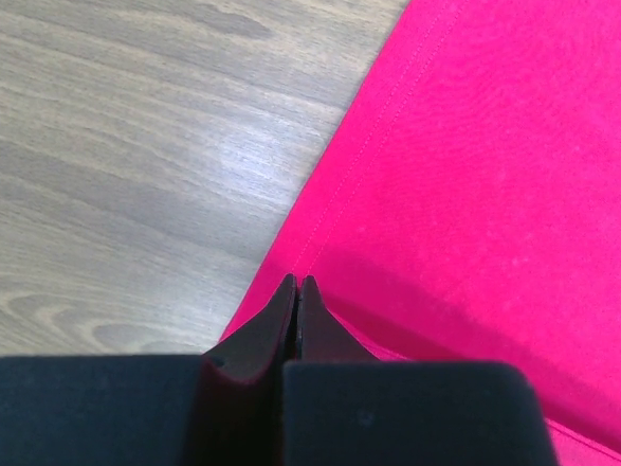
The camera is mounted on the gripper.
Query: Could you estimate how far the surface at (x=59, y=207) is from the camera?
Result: 20.3 centimeters
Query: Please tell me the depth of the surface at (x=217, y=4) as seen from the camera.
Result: 18.8 centimeters
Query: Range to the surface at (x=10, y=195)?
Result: 20.4 centimeters
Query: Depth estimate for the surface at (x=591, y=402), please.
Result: 19.8 centimeters
